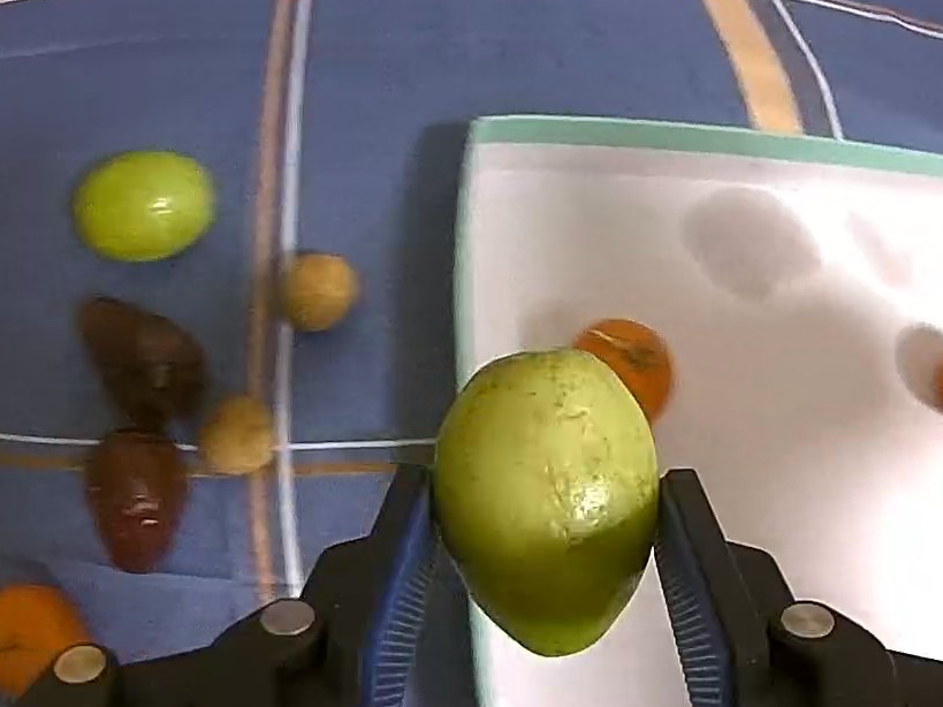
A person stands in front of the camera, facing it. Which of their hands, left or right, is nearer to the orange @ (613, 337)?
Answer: left
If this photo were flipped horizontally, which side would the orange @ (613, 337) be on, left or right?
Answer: left
